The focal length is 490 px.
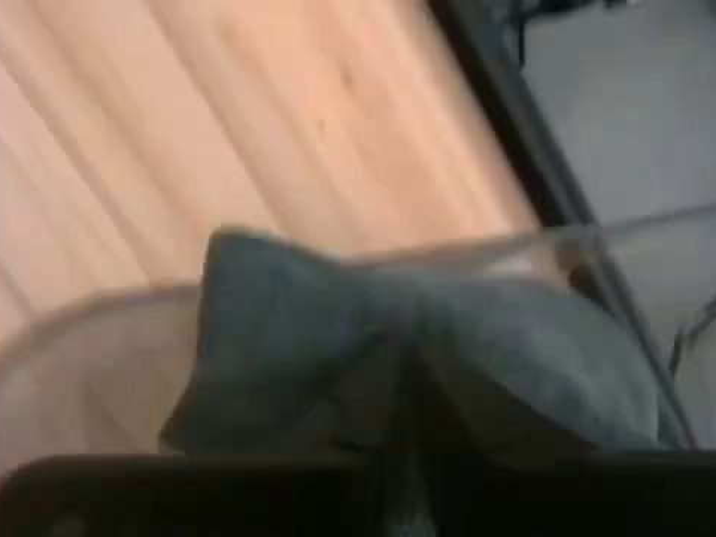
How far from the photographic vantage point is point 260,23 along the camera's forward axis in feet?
0.692

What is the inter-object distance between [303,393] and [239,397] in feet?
0.045

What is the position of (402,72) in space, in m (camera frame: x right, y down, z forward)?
(0.022, -0.097, 0.240)

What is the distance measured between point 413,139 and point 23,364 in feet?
0.614

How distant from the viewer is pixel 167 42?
7.62 inches

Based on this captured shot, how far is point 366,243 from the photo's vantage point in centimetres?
22.3

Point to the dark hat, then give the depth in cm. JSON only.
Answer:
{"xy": [394, 372], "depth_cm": 8.4}

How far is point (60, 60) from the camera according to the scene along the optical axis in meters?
0.177

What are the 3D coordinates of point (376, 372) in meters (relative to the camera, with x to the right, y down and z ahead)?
(0.003, 0.018, 0.083)

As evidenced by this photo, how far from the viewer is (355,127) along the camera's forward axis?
22.6 centimetres

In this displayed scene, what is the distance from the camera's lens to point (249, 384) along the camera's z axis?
0.341 feet

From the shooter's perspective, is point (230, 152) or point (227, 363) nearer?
point (227, 363)

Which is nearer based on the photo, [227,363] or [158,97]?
[227,363]

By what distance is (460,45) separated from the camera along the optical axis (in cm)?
25.2

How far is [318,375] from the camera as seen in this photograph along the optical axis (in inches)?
4.21

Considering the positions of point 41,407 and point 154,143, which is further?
point 154,143

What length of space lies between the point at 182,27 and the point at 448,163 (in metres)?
0.135

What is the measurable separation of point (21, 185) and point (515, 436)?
18.1cm
